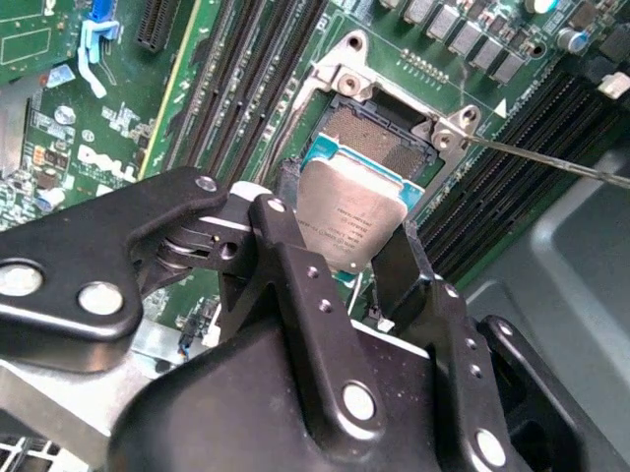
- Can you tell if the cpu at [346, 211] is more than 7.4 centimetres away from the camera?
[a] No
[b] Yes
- b
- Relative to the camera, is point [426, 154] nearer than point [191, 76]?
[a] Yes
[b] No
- b
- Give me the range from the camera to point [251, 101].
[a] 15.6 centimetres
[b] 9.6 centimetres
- a
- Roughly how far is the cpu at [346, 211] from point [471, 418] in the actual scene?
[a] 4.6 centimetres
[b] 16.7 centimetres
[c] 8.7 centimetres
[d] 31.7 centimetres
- c
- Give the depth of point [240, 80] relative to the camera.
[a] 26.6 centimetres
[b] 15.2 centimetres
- b
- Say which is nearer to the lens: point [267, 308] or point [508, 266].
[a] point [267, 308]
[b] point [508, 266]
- a
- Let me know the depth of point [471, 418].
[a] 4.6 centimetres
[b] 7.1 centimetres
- b
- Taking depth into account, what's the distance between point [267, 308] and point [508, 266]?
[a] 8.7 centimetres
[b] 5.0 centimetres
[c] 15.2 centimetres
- c
